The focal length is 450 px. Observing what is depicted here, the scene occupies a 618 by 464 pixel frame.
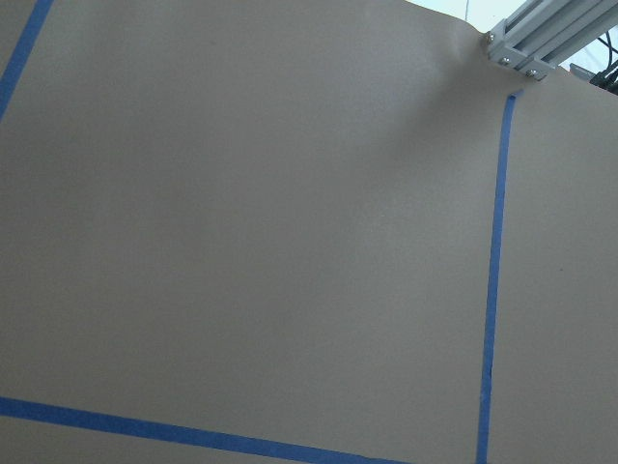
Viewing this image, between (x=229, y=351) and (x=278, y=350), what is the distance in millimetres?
35

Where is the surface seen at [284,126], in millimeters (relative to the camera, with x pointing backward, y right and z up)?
(-358, -20, 86)

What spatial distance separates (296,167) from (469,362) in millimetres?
209

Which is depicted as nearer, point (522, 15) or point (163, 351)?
point (163, 351)

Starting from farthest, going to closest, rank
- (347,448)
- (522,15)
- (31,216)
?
(522,15)
(347,448)
(31,216)

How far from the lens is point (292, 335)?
323 mm

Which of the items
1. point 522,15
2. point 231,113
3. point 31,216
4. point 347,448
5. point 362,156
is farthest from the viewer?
point 522,15

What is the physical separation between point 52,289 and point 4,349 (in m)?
0.043

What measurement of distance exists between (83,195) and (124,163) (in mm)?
34

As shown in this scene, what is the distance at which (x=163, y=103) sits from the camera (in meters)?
0.331

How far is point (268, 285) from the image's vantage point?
32.6 cm

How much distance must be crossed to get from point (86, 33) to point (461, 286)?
34.8 centimetres

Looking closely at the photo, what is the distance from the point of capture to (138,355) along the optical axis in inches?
11.40

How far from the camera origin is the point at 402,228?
1.215ft

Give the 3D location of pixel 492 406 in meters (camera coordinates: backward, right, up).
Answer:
(-0.357, 0.146, -0.137)

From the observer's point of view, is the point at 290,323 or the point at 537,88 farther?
the point at 537,88

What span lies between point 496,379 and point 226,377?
21.8cm

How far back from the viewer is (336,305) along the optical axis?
338 mm

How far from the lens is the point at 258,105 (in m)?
0.354

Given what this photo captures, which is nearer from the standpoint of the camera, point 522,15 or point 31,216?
point 31,216

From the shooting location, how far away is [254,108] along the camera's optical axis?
1.158ft

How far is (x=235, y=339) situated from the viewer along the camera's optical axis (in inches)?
12.21

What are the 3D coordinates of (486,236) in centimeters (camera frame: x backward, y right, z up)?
(-39.5, 15.5, -0.1)
